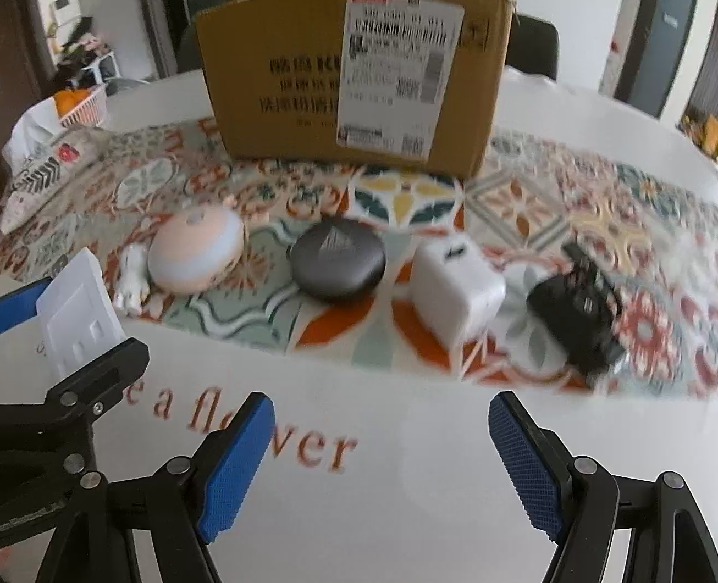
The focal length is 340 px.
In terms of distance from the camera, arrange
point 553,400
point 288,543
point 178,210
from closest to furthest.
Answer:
1. point 288,543
2. point 553,400
3. point 178,210

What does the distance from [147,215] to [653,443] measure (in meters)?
0.420

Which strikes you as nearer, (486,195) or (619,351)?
(619,351)

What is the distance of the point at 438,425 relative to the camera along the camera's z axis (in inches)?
5.92

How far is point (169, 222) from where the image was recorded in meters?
0.205

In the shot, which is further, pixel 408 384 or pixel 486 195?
pixel 486 195

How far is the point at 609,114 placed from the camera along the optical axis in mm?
394

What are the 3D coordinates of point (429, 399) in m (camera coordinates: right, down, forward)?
(0.034, 0.053, 0.158)

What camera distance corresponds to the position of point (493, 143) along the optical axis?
11.79 inches

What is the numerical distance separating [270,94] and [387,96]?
0.092 metres

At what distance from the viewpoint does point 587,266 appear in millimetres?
143

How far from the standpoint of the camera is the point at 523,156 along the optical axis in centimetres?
28.5

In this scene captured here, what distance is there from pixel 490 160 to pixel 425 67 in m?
0.124

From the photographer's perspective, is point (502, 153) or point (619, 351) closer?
point (619, 351)

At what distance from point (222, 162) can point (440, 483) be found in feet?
1.049

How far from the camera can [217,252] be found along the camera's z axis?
0.191 m

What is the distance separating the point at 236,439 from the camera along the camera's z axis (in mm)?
84

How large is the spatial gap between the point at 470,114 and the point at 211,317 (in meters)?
0.219

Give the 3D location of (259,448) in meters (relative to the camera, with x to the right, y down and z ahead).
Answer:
(-0.033, 0.050, 0.097)

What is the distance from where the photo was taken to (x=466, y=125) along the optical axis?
0.704ft

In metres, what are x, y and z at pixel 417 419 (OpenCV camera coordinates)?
(0.027, 0.061, 0.153)

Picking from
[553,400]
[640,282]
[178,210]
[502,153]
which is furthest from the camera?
[502,153]

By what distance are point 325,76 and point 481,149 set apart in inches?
5.01
